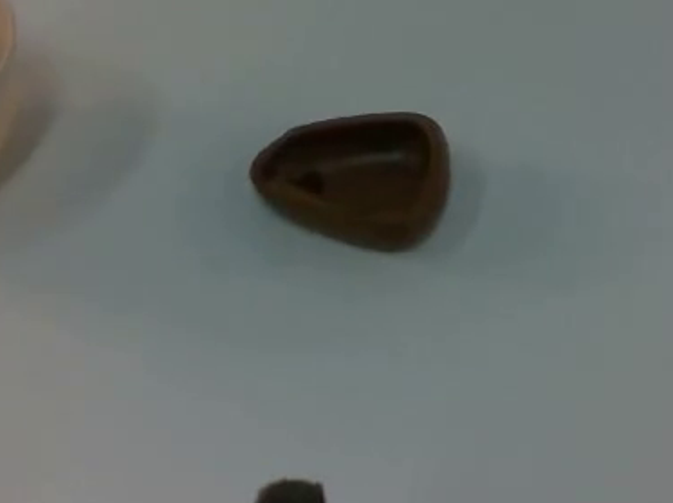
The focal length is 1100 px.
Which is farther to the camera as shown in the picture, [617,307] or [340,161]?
[340,161]

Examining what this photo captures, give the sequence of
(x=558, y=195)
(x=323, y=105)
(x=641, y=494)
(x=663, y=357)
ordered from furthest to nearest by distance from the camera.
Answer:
1. (x=323, y=105)
2. (x=558, y=195)
3. (x=663, y=357)
4. (x=641, y=494)

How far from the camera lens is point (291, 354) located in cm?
47.7

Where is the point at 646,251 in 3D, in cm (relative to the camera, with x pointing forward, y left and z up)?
(49.6, -14.1, 0.0)

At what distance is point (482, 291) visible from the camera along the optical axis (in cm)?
49.0

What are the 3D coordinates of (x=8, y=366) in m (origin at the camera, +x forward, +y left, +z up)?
(0.487, 0.143, -0.051)

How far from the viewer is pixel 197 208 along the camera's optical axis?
1.770ft

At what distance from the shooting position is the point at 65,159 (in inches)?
22.45

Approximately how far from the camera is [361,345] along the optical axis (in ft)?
1.56

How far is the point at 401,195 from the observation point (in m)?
0.52

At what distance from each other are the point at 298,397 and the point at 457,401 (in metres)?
0.07

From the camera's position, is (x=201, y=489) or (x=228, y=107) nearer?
(x=201, y=489)

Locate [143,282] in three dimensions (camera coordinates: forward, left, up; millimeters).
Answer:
(512, 89, -14)

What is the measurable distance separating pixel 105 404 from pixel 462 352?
15.3 centimetres

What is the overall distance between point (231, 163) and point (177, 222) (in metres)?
0.04

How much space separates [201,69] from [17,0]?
13.6 cm

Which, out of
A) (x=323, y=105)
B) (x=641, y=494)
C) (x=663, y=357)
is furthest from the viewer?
(x=323, y=105)

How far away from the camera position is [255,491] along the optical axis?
43.5cm

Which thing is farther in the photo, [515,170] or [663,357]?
[515,170]

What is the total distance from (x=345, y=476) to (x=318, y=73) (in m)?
0.25

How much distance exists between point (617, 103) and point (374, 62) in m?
0.13

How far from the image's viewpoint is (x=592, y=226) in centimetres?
50.9

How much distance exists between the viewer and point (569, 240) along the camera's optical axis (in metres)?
0.50
